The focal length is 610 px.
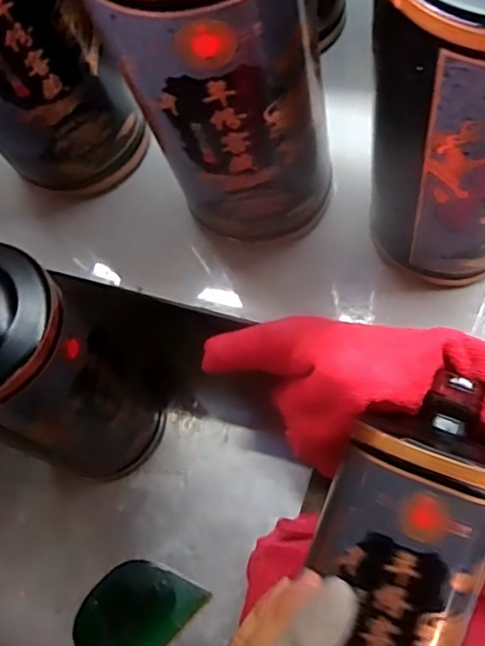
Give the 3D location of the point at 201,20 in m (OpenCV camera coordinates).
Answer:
(-0.011, -0.095, 0.199)

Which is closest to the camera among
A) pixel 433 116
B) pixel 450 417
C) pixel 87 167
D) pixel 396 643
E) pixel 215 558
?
pixel 433 116

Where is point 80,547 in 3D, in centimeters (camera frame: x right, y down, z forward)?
(-10.2, 14.6, 40.7)

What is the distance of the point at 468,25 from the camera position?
0.16m

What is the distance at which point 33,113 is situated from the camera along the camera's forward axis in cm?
30.4

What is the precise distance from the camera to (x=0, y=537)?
0.42 m

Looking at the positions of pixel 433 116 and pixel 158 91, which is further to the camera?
pixel 158 91

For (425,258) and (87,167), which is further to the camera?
(87,167)

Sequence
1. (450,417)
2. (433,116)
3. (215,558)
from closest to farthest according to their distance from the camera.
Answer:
(433,116) → (450,417) → (215,558)

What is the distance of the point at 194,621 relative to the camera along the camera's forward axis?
37.4 cm

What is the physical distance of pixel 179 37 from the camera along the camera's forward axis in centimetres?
20.2

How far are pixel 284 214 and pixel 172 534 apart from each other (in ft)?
0.73

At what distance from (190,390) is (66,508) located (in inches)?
4.30

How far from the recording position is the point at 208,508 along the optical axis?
40.2cm

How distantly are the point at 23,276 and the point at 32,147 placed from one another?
0.236 feet

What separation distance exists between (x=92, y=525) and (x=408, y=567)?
0.801 ft

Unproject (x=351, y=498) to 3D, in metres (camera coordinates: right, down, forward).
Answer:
(0.049, 0.077, 0.260)

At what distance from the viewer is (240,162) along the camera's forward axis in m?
0.26

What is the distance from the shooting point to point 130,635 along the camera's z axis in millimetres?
371

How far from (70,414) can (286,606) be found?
14.8 centimetres

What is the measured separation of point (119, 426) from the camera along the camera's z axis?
0.37 m

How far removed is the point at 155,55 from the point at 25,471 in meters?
0.30
